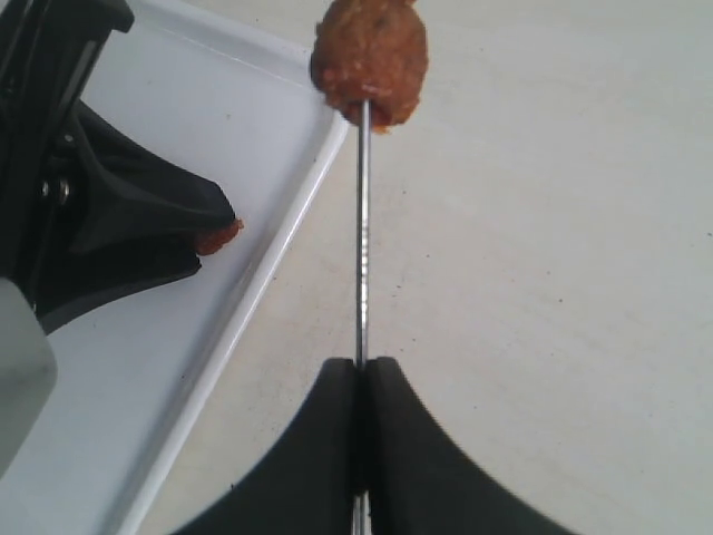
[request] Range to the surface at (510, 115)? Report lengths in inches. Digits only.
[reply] 8.5
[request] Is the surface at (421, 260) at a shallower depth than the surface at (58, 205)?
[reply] Nope.
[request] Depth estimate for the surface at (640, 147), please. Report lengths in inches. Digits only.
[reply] 7.8
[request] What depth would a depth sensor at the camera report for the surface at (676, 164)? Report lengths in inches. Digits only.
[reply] 7.6
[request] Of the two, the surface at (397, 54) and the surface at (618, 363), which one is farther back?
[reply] surface at (618, 363)
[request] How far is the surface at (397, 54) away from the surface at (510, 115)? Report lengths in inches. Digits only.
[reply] 5.0
